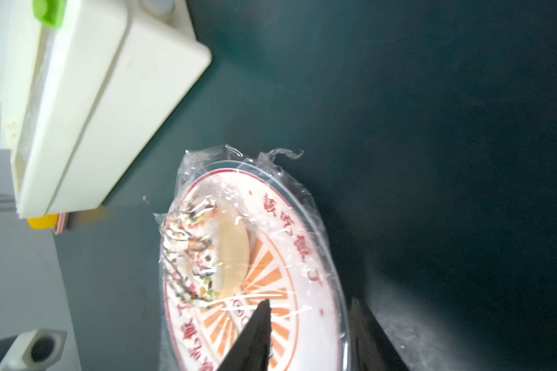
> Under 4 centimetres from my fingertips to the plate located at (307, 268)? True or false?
true
